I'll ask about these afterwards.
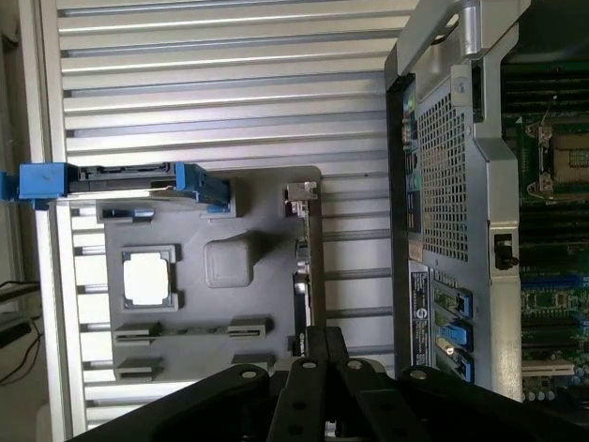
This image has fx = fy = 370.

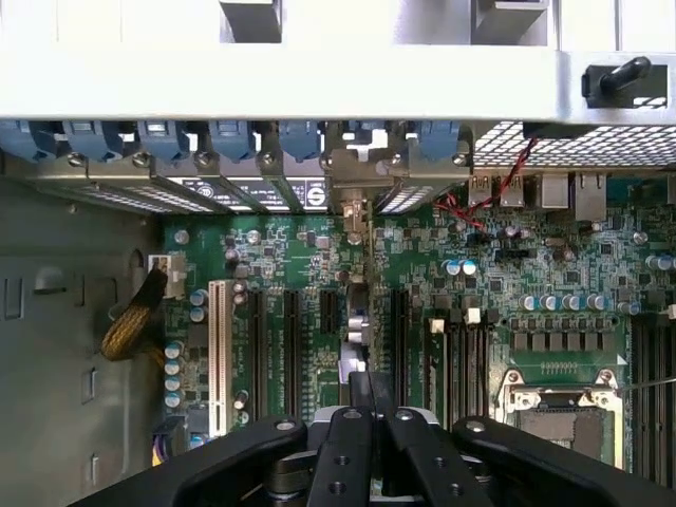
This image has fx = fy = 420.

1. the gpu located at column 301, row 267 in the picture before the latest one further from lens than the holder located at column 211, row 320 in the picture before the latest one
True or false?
false
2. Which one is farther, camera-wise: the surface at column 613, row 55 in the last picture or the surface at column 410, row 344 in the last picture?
The surface at column 410, row 344 in the last picture lies farther out.
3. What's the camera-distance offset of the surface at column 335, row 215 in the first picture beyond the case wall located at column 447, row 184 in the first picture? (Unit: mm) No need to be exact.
Roughly 121 mm farther from the camera.
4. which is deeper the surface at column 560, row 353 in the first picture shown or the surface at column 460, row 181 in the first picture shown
The surface at column 560, row 353 in the first picture shown is more distant.
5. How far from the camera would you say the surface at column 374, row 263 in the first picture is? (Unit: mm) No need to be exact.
Somewhere near 373 mm.
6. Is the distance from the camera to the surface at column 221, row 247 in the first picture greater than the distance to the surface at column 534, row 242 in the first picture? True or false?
false
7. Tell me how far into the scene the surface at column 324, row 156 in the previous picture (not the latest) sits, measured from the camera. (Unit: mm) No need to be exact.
373 mm, roughly.
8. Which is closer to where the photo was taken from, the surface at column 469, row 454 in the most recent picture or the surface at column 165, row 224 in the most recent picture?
The surface at column 469, row 454 in the most recent picture is closer to the camera.
